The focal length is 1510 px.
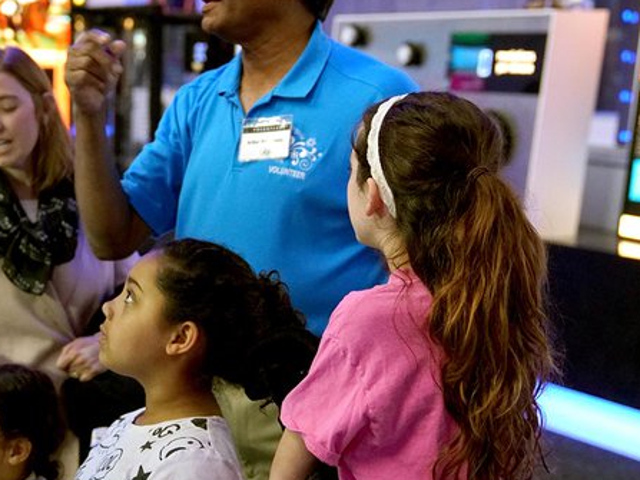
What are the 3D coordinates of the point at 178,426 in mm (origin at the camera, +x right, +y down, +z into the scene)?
(-174, 228, 1841)

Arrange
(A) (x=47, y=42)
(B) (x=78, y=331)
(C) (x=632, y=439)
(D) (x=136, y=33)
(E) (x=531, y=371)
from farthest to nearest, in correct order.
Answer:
(A) (x=47, y=42), (D) (x=136, y=33), (C) (x=632, y=439), (B) (x=78, y=331), (E) (x=531, y=371)

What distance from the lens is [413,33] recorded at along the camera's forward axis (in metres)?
7.92

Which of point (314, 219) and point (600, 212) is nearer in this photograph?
point (314, 219)

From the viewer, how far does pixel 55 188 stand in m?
2.78

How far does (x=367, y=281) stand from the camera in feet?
7.88

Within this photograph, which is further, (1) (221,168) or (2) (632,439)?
(2) (632,439)

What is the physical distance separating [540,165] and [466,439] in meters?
5.25

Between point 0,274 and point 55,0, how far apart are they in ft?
53.1

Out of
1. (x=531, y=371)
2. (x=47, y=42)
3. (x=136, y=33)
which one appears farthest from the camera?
(x=47, y=42)

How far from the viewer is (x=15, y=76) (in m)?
2.69

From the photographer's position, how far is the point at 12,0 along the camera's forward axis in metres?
18.1

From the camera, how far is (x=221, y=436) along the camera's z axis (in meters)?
1.85

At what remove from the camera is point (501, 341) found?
5.55 ft

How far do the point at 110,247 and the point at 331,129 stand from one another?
1.63ft

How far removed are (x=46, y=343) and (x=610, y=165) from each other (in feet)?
15.9

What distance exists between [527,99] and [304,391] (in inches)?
219

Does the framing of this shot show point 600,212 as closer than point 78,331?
No

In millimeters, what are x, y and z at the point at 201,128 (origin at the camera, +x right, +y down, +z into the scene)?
(-205, -193, 2589)

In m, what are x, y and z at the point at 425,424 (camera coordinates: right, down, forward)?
(0.12, 0.21, 1.71)

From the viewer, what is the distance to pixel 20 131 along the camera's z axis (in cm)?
269

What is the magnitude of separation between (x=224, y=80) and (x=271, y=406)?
2.16 ft

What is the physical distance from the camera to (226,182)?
7.98 ft
